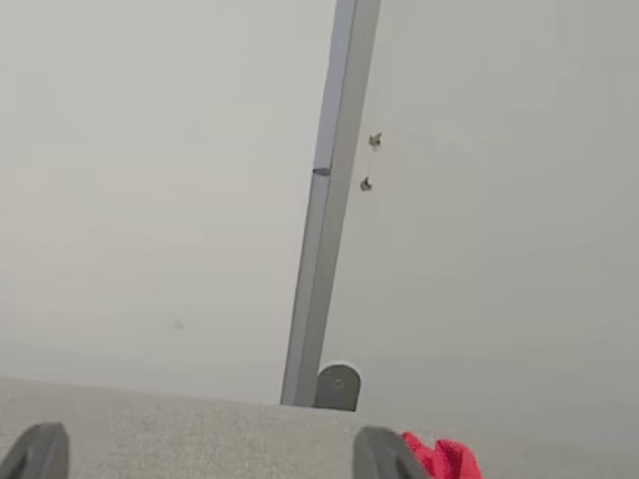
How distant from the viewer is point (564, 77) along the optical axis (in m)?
0.579

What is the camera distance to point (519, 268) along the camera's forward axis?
0.642m

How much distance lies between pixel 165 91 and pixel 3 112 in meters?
0.123

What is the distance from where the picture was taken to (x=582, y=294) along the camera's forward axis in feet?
2.159

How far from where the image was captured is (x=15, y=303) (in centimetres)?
57.9

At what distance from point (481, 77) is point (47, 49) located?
1.037ft

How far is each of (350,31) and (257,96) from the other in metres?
0.078

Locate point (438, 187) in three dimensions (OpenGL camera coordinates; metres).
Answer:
(0.092, 0.039, -0.604)

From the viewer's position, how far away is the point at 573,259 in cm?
64.5

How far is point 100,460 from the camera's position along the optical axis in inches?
14.08

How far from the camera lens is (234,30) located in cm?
52.5

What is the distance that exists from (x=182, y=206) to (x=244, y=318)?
0.367 feet

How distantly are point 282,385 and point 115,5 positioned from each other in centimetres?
34.4

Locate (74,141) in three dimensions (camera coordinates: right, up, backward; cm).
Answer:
(-18.7, 7.5, -54.2)

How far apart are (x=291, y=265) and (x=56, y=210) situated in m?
0.195

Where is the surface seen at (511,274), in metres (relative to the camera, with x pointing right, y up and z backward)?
(0.159, -0.031, -0.642)

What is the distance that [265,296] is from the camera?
610 millimetres

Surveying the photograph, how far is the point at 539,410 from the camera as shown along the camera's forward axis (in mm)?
708
